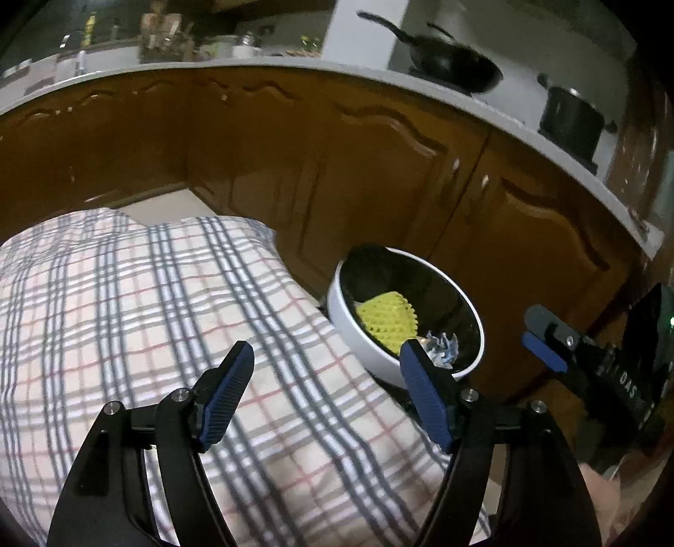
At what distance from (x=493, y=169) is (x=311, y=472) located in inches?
22.41

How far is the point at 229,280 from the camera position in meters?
0.275

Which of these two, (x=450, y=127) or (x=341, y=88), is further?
(x=341, y=88)

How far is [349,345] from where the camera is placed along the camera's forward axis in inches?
9.26

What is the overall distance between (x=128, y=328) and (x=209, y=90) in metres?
1.184

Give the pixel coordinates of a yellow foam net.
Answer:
(386, 318)

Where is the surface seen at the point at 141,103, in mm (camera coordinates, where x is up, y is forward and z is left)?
(841, 808, 885)

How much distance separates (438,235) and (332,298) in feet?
1.337

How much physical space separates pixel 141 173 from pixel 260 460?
1.473 m

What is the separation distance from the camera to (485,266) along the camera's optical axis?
50.8 cm

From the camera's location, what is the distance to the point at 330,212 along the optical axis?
0.739 metres

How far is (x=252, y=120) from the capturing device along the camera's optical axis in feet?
2.594

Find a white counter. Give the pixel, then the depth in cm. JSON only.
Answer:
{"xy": [464, 99], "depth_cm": 36.6}

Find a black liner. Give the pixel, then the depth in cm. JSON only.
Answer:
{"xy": [372, 275], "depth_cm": 34.7}

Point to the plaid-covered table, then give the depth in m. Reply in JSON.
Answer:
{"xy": [127, 303], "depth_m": 0.213}

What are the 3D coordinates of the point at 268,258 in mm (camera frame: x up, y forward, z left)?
(22, 310, 68)

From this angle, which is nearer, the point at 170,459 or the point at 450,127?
the point at 170,459

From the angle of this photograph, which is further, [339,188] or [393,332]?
[339,188]

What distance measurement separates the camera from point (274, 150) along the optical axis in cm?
78.3

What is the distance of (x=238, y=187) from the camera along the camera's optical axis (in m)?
0.995

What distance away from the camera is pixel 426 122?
1.512ft
